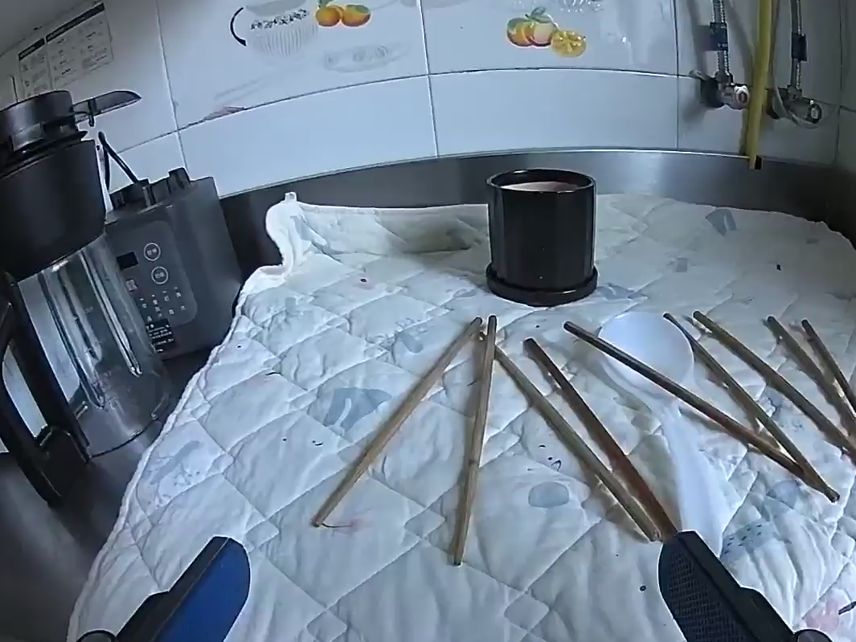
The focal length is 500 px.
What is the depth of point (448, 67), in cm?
50.8
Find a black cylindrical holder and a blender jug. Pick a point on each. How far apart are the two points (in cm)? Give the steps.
Black cylindrical holder: at (538, 210), depth ≈ 41.0 cm
Blender jug: at (64, 312), depth ≈ 30.1 cm
Gap across the image ≈ 39.6 cm
Depth gap = 41.0 − 30.1 = 10.9 cm
Total distance = √(gap across the image² + depth gap²) = √(39.6² + 10.9²) = 41.1 cm
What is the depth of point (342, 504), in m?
0.281
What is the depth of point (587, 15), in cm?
46.9
